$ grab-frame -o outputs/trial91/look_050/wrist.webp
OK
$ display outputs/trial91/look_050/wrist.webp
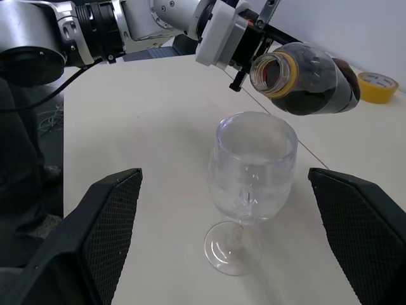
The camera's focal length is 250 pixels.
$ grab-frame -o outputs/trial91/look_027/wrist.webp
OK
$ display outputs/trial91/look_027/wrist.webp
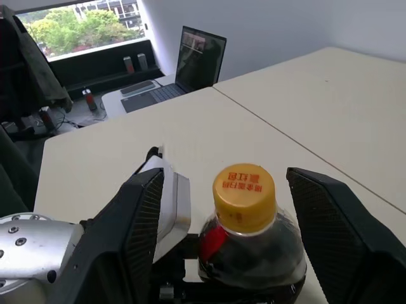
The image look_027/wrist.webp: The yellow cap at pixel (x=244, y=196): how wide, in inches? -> A grasp on the yellow cap at pixel (x=244, y=196) requires a jaw opening of about 1.0 inches.
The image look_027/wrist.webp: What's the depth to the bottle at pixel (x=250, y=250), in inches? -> The picture puts the bottle at pixel (x=250, y=250) at a depth of 4.8 inches.
